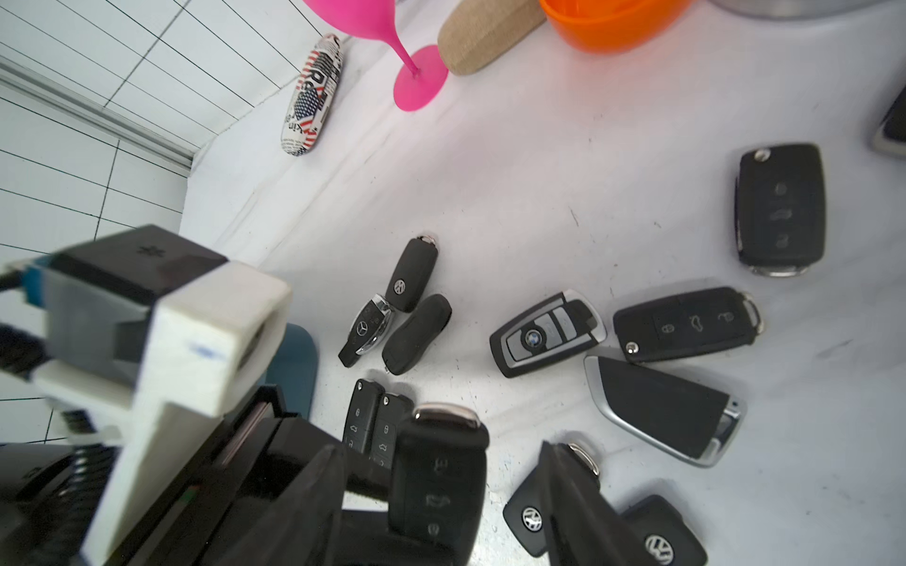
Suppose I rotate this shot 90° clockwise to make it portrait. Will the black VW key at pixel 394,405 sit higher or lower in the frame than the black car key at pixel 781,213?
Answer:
higher
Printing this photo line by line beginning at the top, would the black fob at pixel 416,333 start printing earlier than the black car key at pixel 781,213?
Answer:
no
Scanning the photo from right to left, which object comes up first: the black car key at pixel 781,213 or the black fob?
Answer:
the black car key
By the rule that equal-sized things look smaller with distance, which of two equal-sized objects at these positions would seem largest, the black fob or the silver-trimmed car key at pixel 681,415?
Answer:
the silver-trimmed car key
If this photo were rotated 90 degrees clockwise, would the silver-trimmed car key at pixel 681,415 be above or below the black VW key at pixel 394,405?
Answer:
below
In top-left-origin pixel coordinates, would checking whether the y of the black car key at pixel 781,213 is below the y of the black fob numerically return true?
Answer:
yes
